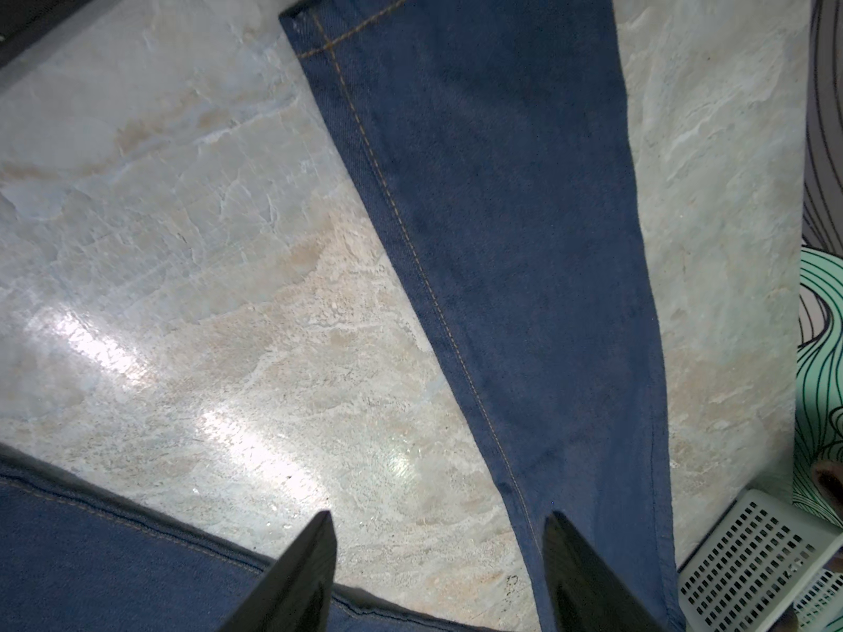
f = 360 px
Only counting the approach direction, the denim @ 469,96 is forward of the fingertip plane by 14.3 centimetres.
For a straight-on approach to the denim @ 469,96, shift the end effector 1.5 centimetres to the right and 10.2 centimetres up.
